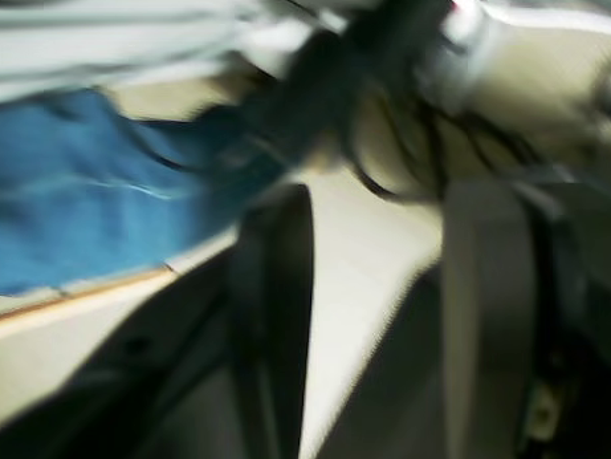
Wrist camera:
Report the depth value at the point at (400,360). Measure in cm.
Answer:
Roughly 47.4 cm.
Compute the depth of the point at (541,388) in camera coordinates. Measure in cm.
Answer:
Somewhere near 8.5 cm.
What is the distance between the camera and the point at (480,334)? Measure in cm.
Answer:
The point at (480,334) sits about 8.6 cm away.
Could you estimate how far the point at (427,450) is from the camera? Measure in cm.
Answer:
It's about 46.1 cm away.
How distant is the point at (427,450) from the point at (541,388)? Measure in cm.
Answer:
Best guess: 40.0 cm.
